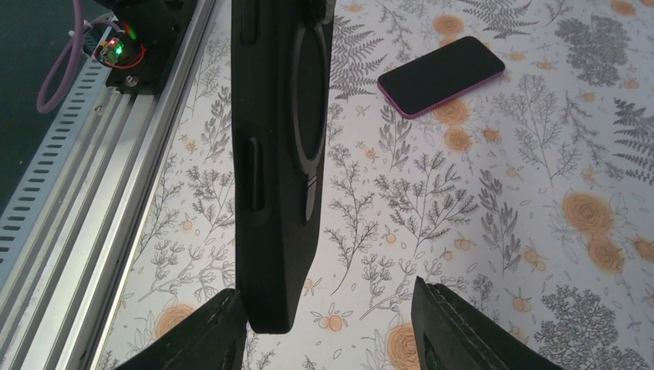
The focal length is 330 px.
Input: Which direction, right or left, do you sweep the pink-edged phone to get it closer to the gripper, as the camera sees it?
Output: left
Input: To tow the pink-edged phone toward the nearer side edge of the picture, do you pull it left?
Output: no
